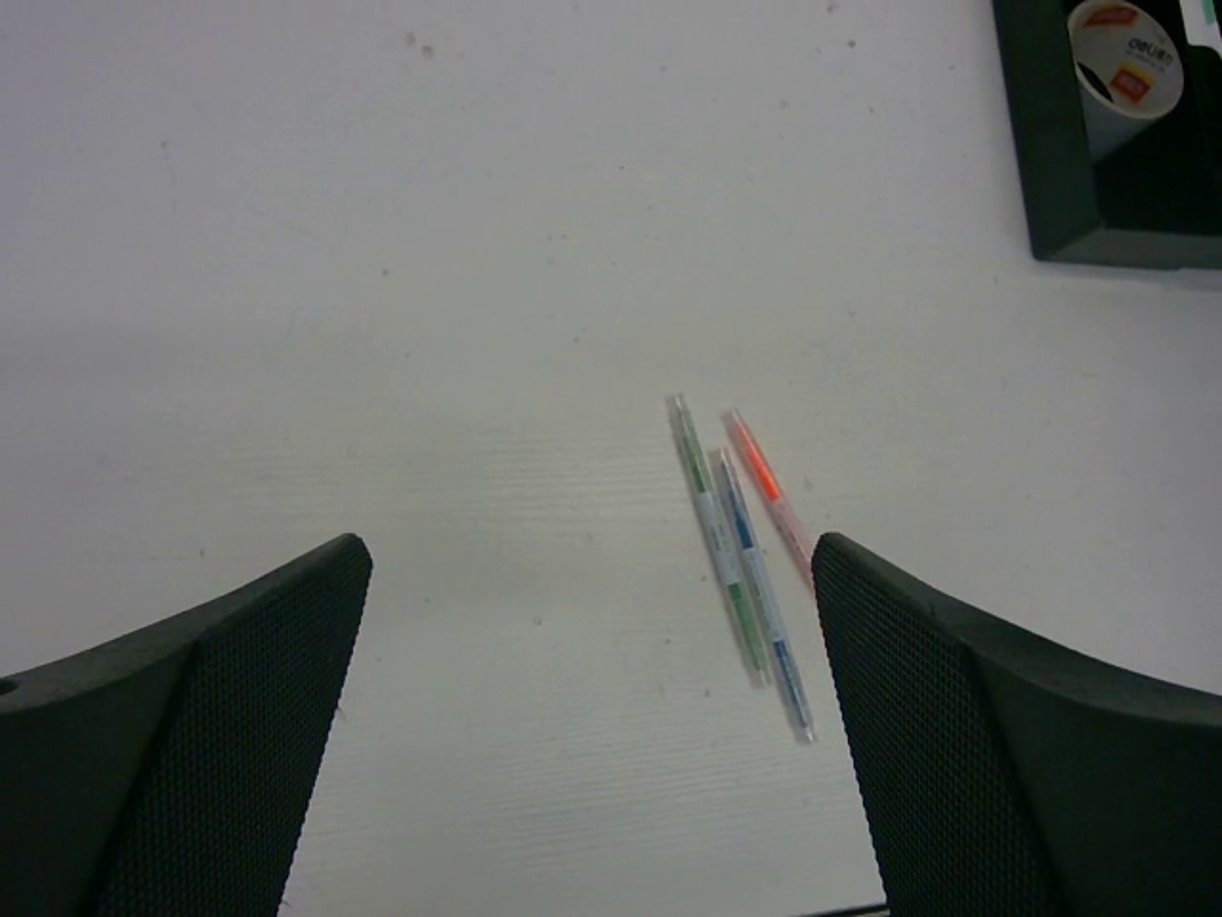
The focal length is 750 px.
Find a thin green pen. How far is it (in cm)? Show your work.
Pixel: (711, 514)
Endpoints: (673, 396), (765, 683)
Apparent span = √((765 - 673)² + (683 - 396)²) = 301 px
Physical span ≈ 15.1 cm
Depth = focal length × physical span / apparent span = 750 × 15.1 / 301 = 37.6 cm
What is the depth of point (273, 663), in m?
0.111
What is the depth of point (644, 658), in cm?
35.9
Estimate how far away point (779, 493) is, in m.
0.386
